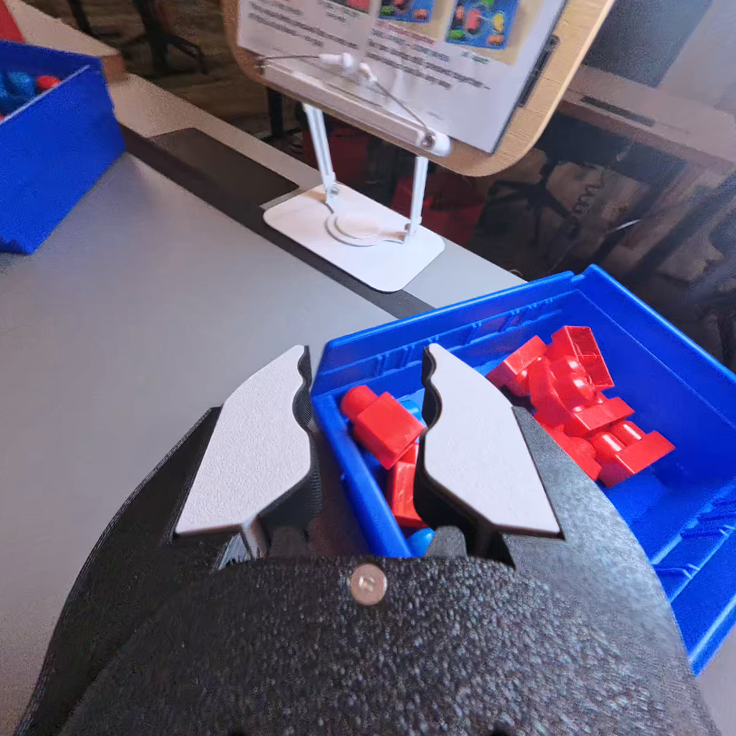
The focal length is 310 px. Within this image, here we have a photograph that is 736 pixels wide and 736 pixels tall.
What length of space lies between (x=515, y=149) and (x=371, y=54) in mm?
150

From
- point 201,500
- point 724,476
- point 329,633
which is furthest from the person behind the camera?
point 724,476

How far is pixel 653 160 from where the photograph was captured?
106.4 cm

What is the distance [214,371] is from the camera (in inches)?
11.27

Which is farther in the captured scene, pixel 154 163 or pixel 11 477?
pixel 154 163

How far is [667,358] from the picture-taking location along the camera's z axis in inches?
10.46

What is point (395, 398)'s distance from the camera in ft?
0.948

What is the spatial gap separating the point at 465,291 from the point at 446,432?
1.185ft

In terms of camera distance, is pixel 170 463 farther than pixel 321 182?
No

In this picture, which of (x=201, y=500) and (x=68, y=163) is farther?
(x=68, y=163)

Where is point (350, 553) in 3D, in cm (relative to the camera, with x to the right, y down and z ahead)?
(-1.2, 13.3, 22.2)

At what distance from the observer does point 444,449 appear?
0.079m

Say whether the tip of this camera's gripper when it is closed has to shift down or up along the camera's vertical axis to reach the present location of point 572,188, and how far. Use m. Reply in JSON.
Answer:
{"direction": "up", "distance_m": 1.449}

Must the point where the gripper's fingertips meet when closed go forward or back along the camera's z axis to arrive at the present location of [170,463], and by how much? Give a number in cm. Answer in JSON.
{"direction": "back", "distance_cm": 7.0}

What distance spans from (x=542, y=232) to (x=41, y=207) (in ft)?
7.519

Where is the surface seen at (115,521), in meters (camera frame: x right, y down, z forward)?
(-0.051, 0.031, 0.062)

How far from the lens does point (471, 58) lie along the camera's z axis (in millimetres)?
237

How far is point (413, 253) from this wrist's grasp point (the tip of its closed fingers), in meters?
0.328

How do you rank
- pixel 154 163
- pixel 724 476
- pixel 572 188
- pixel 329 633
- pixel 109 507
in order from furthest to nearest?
pixel 572 188 → pixel 154 163 → pixel 724 476 → pixel 109 507 → pixel 329 633

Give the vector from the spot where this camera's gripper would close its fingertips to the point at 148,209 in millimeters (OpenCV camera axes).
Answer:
(-286, -198, 258)

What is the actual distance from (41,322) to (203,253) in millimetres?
166

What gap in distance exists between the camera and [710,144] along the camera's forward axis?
1010 mm

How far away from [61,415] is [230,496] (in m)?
0.276

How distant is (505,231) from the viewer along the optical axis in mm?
1954

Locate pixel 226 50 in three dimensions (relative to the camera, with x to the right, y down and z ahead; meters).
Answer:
(-1.481, -3.324, 3.228)

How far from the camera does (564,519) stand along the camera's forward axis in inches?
2.47

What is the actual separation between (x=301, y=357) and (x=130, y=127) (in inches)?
26.67
